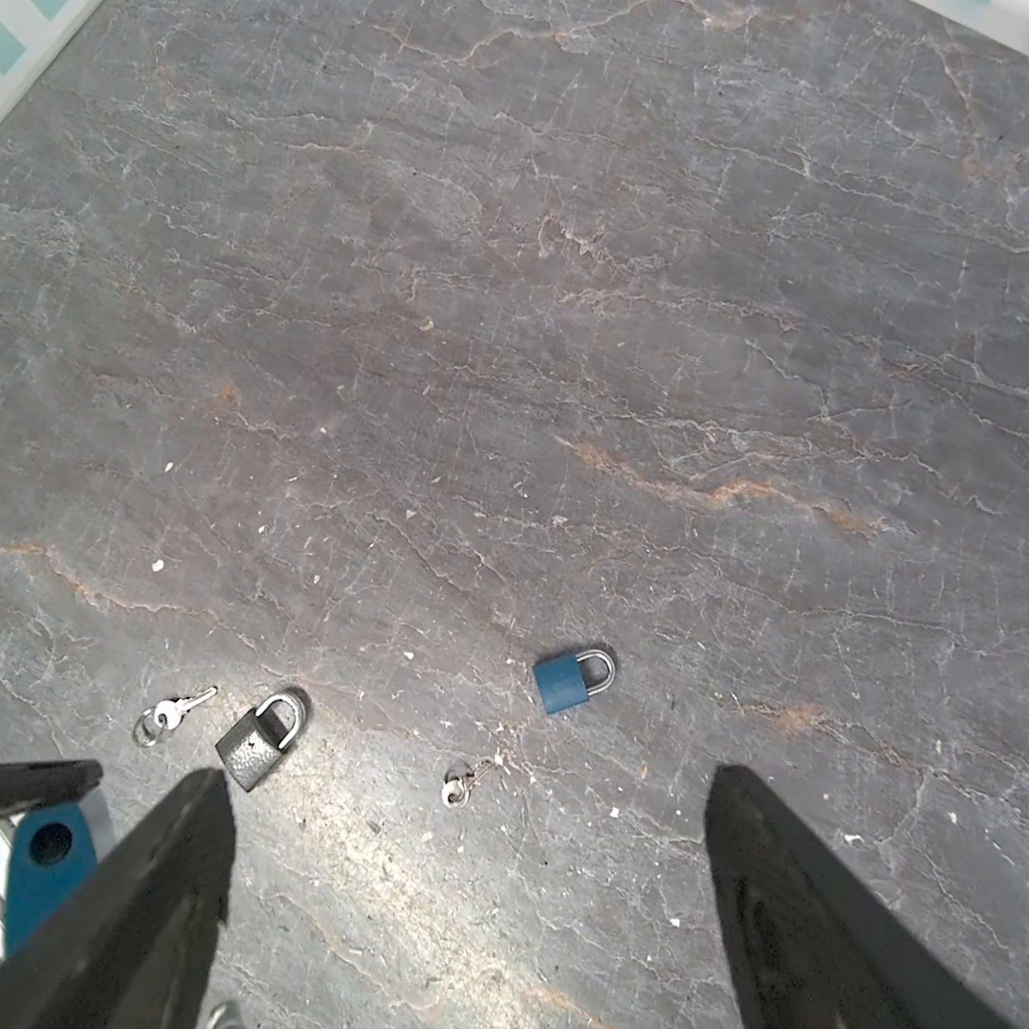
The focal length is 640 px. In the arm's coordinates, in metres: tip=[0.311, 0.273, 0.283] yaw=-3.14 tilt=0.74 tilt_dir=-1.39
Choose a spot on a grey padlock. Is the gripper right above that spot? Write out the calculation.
Grey padlock: pixel (264, 740)
Going straight down, the gripper lands at: (543, 683)
Offset right in the picture ~ -0.158 m
Offset up in the picture ~ -0.030 m
Picture right, in the arm's axes = (cos(yaw), sin(yaw)) = (cos(-3.14), sin(-3.14)) = (-1.000, -0.002)
Picture up, in the arm's axes = (-sin(yaw), cos(yaw)) = (0.002, -1.000)
Move = offset right * picture right + offset up * picture up = -0.158 * (-1.000, -0.002) + (-0.030) * (0.002, -1.000) = (0.158, 0.030) m
New position = tip + move = (0.311, 0.273) + (0.158, 0.030) = (0.469, 0.303) m
Distance to move = sqrt(0.158**2 + 0.030**2) = 0.161 m
Lined up (within 0.02 m)? 0.161 >= 0.02, so no
